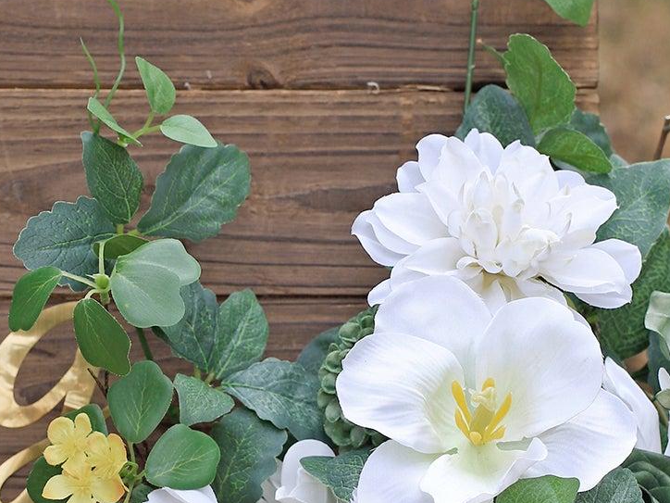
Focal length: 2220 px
Q: Based on this photo, what's the distance between the white fringed flower at (499, 225) and pixel (601, 427) (centimeters)? Round it.
A: Straight line: 9cm.
Q: what is distance between pixel (589, 451) and pixel (242, 75)
(Unit: centimeters) Round it.
A: It's about 24cm.
Q: Find the depth of the white fringed flower at (499, 225). (Unit: centimeters) Round it.
A: Looks like 92cm.
Q: What's the depth of pixel (601, 427) in this frame (centimeters)? Round it.
A: 89cm or so.
Q: quick q: pixel (589, 451) under 40cm from the cam?
A: no
